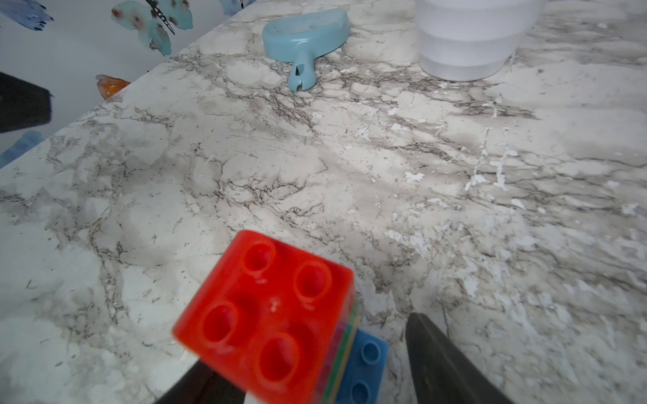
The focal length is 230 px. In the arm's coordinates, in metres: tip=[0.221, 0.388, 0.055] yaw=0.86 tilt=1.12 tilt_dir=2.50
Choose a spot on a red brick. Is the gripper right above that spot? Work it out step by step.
Red brick: at (266, 314)
Where the gripper would land: (326, 329)
Gap right in the picture: about -0.012 m
Gap up in the picture: about -0.003 m
Picture right, in the arm's axes = (cos(yaw), sin(yaw)) = (cos(0.86), sin(0.86)) = (0.652, 0.758)
Picture up, in the arm's axes = (-sin(yaw), cos(yaw)) = (-0.758, 0.652)
Move = gap right * picture right + gap up * picture up = -0.012 * (0.652, 0.758) + (-0.003) * (-0.758, 0.652) = (-0.006, -0.011) m
Goal = tip + move = (0.221, 0.388) + (-0.006, -0.011) = (0.215, 0.377) m
Distance to move = sqrt((-0.006)^2 + (-0.011)^2) = 0.013 m
Lined up (within 0.02 m)? 0.013 < 0.02, so yes
